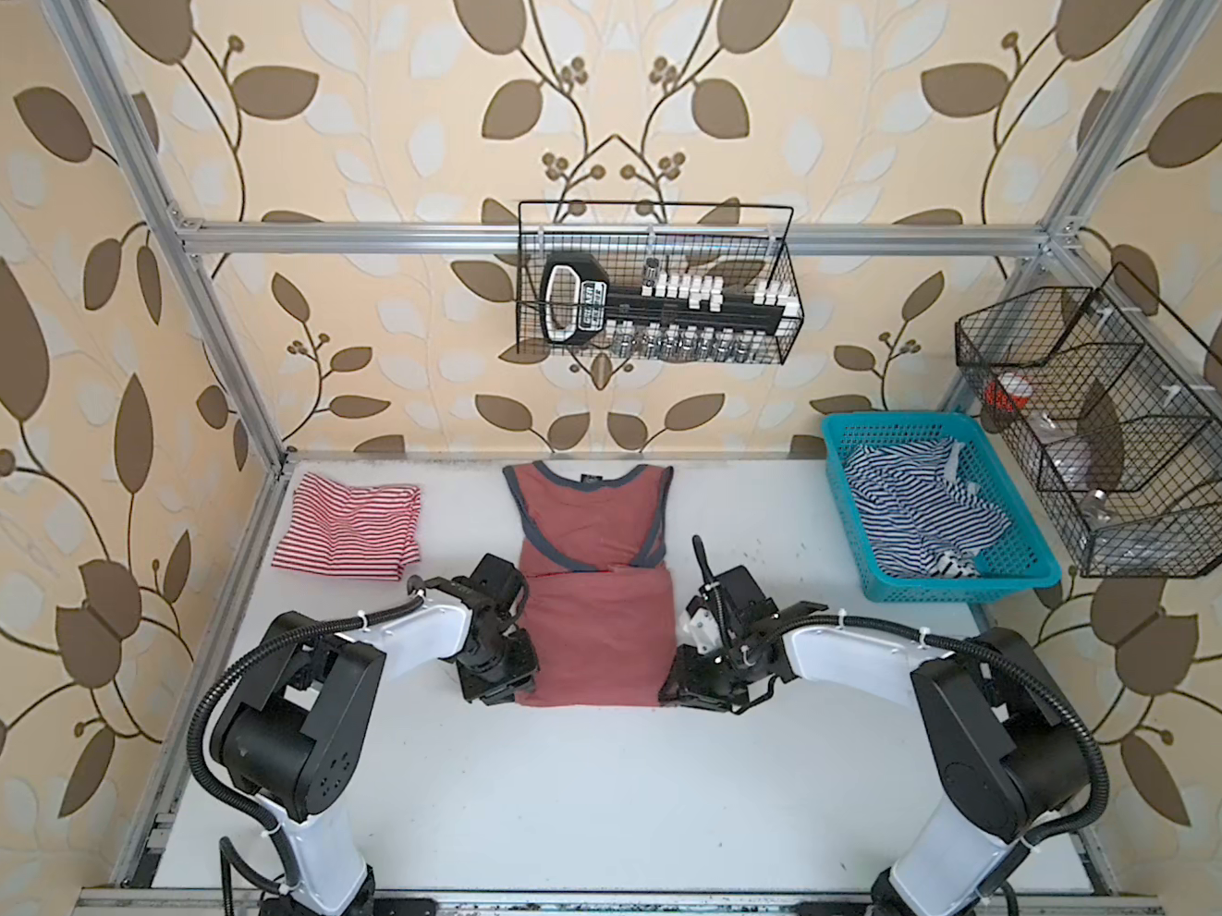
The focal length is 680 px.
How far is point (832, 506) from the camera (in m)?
1.170
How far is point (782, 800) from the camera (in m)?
0.853
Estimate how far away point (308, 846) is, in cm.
55.5
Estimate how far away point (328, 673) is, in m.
0.538
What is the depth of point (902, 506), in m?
1.111
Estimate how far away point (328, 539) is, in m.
1.086
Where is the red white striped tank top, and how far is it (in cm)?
(334, 528), 111.2 cm
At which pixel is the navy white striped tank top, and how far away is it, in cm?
(921, 515), 110.6 cm
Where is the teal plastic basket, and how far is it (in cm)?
(930, 514), 110.3 cm
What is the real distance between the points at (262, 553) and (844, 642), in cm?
89.9
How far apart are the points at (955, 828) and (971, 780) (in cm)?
9.3
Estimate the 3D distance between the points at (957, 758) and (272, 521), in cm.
103.2
